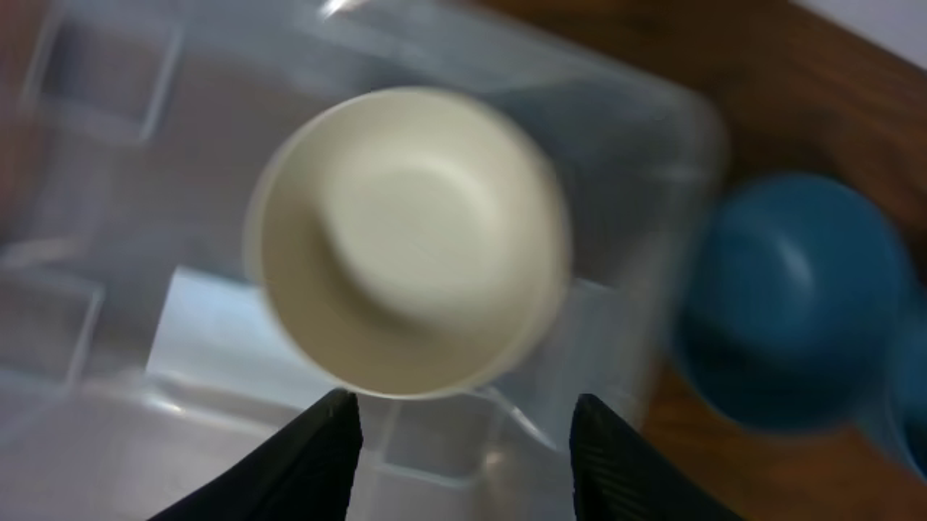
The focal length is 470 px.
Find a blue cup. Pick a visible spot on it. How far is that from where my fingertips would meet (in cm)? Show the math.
Where the fingertips would meet: at (458, 431), depth ~ 9.5 cm
Blue cup: at (797, 301), depth ~ 35.5 cm
Forward = object depth - fingertip depth = 35.5 - 9.5 = 26.0 cm
Right of the fingertips ~ 25.8 cm
Down from the fingertips ~ -0.2 cm
Straight-line distance = sqrt(forward**2 + right**2 + down**2) = sqrt(26.0**2 + 25.8**2 + (-0.2)**2) = 36.6 cm
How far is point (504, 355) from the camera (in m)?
0.244
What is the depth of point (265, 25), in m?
0.298
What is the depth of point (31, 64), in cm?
28.4
